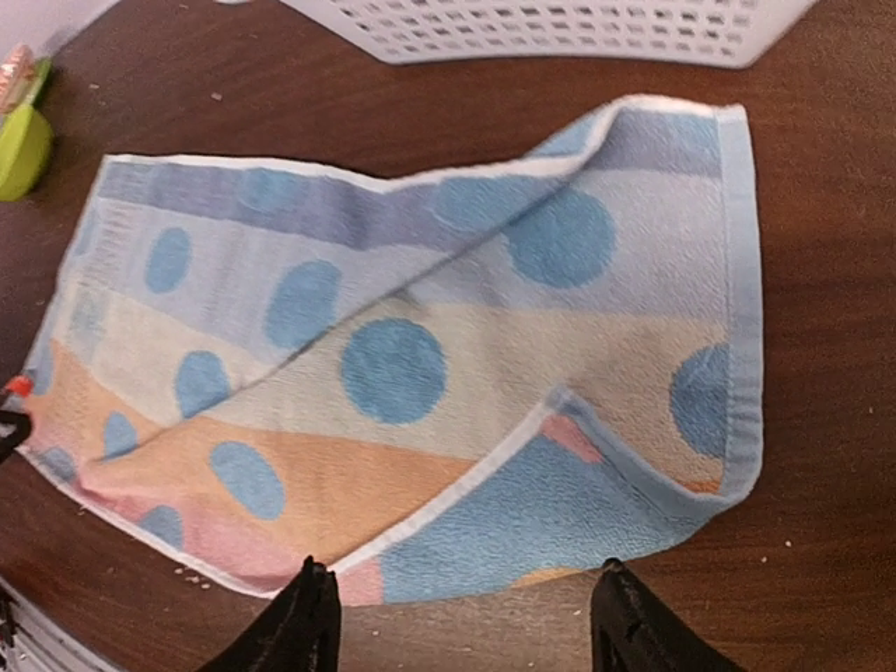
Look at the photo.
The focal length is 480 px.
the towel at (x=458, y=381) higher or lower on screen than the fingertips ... higher
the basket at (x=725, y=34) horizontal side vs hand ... right
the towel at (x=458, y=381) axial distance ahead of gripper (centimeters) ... 11
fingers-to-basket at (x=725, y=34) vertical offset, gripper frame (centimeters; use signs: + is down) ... -14
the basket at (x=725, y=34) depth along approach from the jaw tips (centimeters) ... 12
